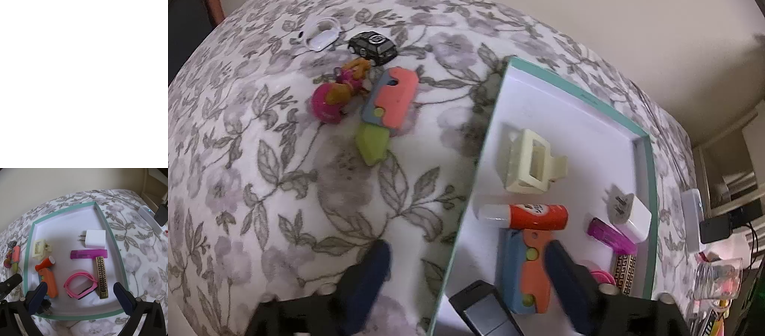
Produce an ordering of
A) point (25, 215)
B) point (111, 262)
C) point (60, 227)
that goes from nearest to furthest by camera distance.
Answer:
point (111, 262)
point (60, 227)
point (25, 215)

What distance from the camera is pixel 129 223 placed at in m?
0.197

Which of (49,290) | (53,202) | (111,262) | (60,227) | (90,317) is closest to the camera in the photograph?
(90,317)

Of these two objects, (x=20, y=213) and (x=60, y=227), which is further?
(x=20, y=213)

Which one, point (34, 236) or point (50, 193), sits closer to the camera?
point (34, 236)

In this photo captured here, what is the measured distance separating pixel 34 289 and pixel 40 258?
89 millimetres

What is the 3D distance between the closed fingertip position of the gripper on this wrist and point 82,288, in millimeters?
36

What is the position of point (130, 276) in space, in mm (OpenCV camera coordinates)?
(101, 49, 145)

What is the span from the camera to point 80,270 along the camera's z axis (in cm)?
16.6

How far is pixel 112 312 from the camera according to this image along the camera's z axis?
0.353 feet

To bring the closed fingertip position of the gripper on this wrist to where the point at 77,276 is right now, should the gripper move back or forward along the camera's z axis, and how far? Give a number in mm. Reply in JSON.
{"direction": "forward", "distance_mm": 30}

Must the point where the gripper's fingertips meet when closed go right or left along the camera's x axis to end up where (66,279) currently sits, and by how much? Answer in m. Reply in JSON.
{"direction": "left", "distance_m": 0.031}

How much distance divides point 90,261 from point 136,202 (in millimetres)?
329

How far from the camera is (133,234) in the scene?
18.2cm

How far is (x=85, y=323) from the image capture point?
118 millimetres

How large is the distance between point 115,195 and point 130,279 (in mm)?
342

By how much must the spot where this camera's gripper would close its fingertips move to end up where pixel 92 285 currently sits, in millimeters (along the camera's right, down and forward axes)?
(22, 11, 7)

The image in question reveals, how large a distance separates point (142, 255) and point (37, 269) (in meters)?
0.255

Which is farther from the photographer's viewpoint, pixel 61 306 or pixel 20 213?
pixel 20 213

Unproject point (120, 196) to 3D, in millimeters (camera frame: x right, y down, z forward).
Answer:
(167, -253, 264)

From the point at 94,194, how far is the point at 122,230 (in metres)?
0.232

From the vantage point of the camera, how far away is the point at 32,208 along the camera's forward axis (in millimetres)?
359

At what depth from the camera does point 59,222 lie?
9.35 inches

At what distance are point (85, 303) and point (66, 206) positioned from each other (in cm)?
32.6

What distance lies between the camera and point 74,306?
137 millimetres

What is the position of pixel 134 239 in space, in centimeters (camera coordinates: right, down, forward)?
(13.2, -3.6, 17.6)

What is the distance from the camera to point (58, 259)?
0.185m
